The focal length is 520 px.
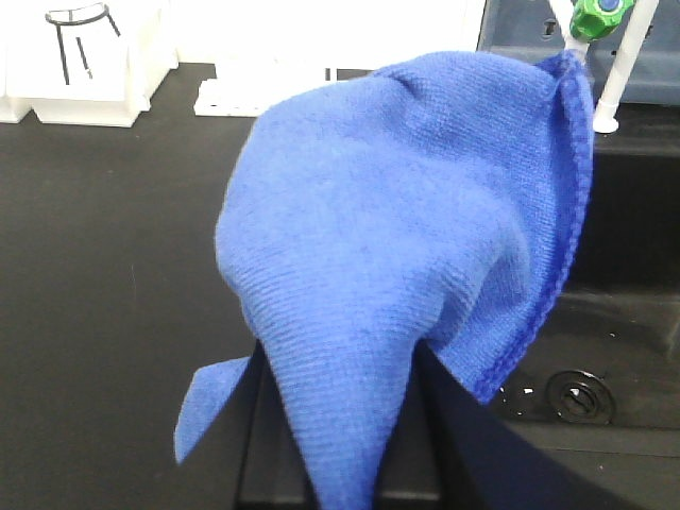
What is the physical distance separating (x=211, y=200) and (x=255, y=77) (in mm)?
220

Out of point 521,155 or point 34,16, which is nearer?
point 521,155

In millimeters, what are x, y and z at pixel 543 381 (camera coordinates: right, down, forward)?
(287, 205, 748)

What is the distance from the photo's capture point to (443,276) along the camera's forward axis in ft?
0.355

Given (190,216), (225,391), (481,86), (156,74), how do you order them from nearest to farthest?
(481,86)
(225,391)
(190,216)
(156,74)

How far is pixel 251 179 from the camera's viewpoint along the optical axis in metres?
0.116

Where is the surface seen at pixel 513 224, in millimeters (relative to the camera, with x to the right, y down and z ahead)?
(41, -3, 124)

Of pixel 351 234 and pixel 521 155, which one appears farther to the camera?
pixel 521 155

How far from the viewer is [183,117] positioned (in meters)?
0.740

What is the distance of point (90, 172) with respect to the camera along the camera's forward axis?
64.3cm

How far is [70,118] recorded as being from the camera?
71.5 cm

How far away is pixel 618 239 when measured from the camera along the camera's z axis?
2.537 ft

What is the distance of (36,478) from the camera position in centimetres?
37.2

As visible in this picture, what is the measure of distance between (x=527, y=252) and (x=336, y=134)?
59mm

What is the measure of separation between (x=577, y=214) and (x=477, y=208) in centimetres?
3.6

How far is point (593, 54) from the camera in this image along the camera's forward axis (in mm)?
763

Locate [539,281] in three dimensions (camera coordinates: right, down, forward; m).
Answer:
(0.053, 0.012, 0.140)

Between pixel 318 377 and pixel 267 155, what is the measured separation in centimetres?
5.1

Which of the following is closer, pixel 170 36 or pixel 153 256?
pixel 153 256

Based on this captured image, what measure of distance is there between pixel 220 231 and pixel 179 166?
57.4cm

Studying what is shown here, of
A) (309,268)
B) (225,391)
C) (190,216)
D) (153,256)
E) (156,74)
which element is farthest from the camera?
(156,74)

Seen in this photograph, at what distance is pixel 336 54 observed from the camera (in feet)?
2.644

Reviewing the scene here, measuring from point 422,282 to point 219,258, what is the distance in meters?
0.042
